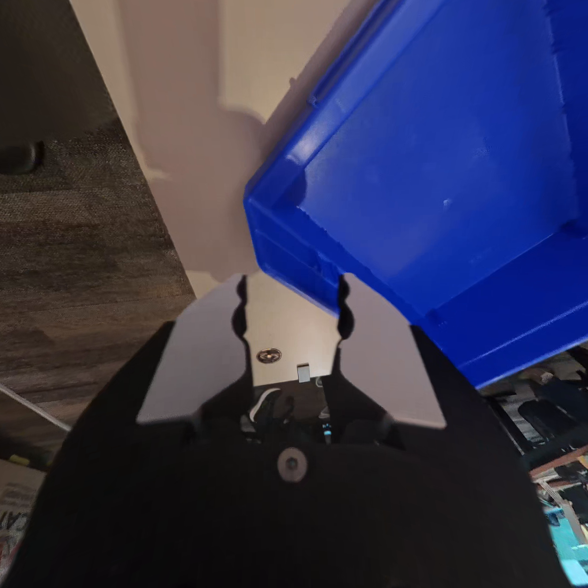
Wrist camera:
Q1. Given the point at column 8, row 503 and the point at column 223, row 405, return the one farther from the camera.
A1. The point at column 8, row 503.

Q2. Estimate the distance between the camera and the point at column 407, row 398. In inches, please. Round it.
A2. 3in.

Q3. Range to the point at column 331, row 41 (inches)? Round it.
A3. 6in.

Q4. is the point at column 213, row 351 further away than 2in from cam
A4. Yes.

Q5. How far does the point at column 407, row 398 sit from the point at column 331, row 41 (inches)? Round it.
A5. 8in.

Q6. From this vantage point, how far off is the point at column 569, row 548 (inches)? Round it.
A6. 121in.

